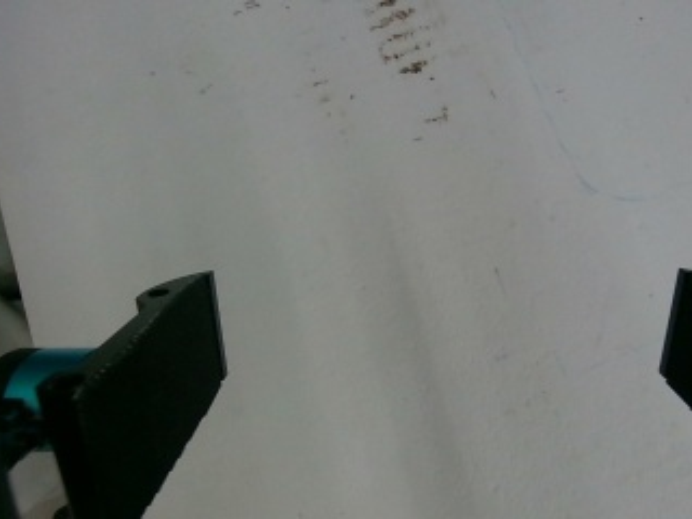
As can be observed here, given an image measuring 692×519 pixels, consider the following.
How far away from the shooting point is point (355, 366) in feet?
0.78

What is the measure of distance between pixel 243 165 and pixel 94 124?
8.7 cm

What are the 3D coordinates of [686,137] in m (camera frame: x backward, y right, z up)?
(-0.246, 0.192, 0.069)

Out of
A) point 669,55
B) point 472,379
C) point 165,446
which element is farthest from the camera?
point 669,55

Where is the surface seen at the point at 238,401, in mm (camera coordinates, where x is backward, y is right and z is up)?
(-239, -52, -71)

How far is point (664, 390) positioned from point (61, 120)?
35.3 cm

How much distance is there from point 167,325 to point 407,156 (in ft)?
0.64

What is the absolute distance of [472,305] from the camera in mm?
238

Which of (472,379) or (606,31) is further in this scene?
(606,31)

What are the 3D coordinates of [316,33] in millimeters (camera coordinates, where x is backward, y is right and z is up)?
(-272, -16, 130)

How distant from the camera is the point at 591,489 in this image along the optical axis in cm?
21.9

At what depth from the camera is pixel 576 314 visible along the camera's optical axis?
9.19 inches

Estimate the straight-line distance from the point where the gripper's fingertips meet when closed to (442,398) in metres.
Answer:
0.14

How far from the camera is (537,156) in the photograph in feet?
0.82

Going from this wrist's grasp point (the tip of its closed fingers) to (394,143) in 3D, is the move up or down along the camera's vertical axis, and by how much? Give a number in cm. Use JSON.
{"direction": "up", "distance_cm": 7.2}

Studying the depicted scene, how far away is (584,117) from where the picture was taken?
0.25 metres

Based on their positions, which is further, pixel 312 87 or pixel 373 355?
pixel 312 87

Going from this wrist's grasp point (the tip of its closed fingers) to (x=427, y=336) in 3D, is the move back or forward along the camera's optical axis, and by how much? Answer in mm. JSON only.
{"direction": "forward", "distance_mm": 126}

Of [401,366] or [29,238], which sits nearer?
[401,366]

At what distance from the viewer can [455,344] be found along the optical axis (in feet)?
0.77

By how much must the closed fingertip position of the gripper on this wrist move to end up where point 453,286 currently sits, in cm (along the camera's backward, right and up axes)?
(-13.0, 3.7, -0.6)

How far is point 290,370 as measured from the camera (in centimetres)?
24.0

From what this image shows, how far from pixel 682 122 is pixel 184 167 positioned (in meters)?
0.28

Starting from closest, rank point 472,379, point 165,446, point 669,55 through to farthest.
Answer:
1. point 165,446
2. point 472,379
3. point 669,55

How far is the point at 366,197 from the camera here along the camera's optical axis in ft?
0.83

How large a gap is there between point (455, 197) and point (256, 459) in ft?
0.55
